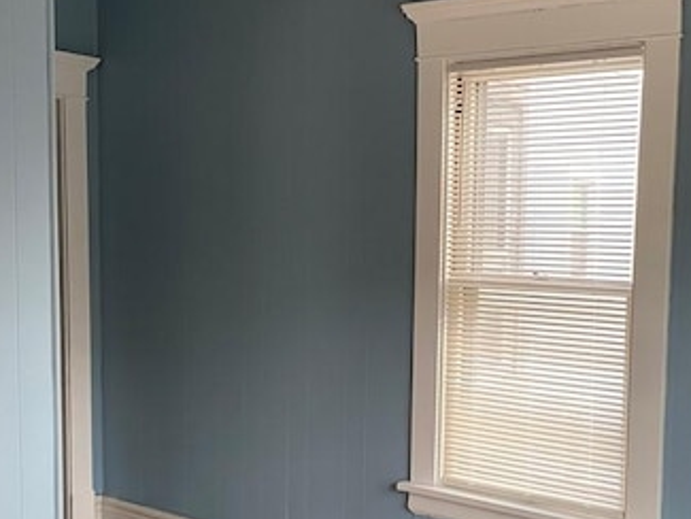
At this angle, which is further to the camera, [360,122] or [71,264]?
[71,264]

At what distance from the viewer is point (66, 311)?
14.9 ft

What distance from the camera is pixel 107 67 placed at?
4.54m

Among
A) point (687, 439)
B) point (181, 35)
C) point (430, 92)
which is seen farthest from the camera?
point (181, 35)

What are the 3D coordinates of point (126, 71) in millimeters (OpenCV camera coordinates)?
(-908, -781, 4458)

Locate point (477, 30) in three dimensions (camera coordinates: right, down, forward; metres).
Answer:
(0.43, -0.73, 3.29)

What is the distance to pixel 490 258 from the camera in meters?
3.32

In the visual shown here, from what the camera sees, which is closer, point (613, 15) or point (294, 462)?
point (613, 15)

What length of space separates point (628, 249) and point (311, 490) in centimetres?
158

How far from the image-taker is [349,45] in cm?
369

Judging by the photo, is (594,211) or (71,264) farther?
(71,264)

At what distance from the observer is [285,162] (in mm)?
3877

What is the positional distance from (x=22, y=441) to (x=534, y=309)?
5.14ft

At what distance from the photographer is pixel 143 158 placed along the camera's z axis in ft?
14.4

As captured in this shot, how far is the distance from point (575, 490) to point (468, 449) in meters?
0.42

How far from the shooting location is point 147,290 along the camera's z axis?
4404 mm

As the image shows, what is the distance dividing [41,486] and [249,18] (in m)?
2.01

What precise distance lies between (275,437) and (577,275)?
1.45 meters

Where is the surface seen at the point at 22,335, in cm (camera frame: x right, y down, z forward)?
(-83, 20, 271)

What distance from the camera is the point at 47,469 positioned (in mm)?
2777

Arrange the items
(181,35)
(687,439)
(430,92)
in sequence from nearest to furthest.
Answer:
1. (687,439)
2. (430,92)
3. (181,35)

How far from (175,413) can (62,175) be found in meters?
1.12

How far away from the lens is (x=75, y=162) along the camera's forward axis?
14.8 ft
